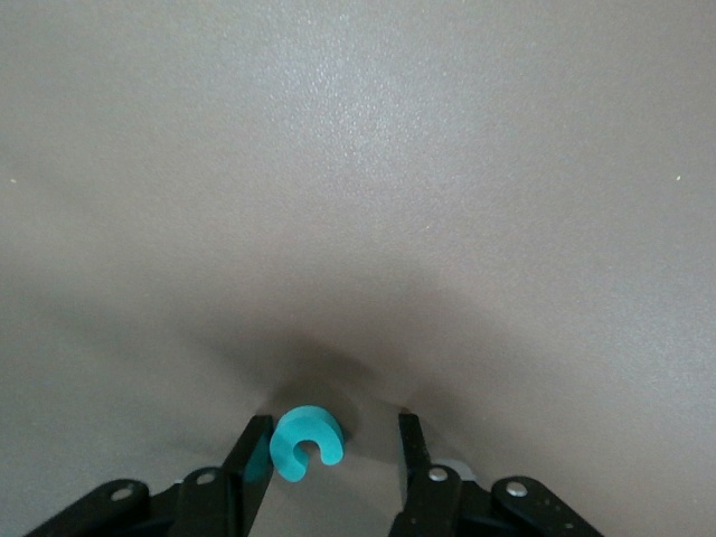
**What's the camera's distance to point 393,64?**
The depth is 137 mm.

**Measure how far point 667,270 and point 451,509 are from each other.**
113 mm or so.

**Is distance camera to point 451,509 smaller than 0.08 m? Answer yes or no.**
No

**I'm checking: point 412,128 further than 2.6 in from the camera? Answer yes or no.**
Yes

